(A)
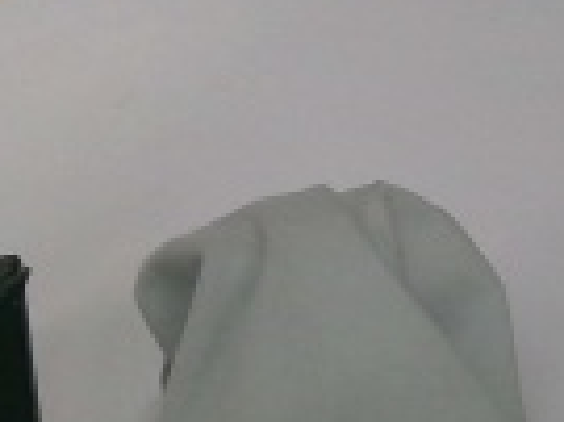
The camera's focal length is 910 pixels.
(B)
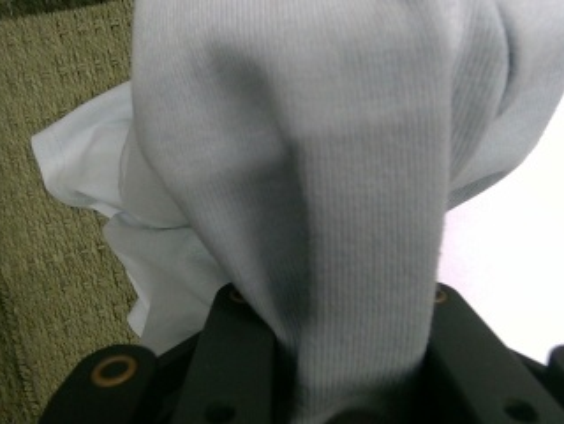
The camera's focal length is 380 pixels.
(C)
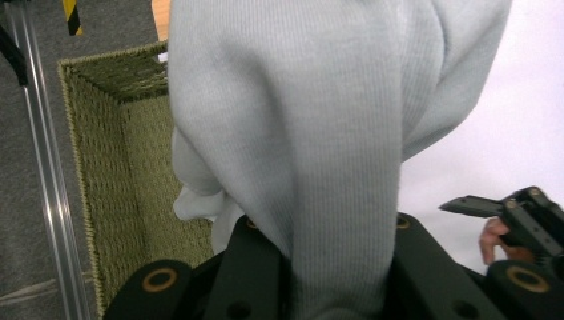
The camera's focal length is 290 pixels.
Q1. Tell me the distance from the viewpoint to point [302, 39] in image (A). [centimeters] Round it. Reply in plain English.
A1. Roughly 41 centimeters.

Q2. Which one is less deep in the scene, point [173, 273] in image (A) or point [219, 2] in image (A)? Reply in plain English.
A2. Point [173, 273] in image (A), it seems.

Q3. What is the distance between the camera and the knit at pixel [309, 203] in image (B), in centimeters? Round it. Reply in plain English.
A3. Looks like 6 centimeters.

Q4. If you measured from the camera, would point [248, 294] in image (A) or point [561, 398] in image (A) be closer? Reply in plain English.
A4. It looks like point [248, 294] in image (A) is nearer.

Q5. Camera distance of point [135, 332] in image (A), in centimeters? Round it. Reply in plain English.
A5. It's about 30 centimeters away.

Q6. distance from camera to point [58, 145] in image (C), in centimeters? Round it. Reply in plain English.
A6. Looks like 110 centimeters.

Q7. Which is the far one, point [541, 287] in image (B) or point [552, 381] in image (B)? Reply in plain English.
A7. Point [541, 287] in image (B), by depth.

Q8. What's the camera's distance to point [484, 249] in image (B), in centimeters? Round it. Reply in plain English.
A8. Approximately 31 centimeters.

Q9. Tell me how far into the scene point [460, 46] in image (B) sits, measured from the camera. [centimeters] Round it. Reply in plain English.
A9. Somewhere near 6 centimeters.

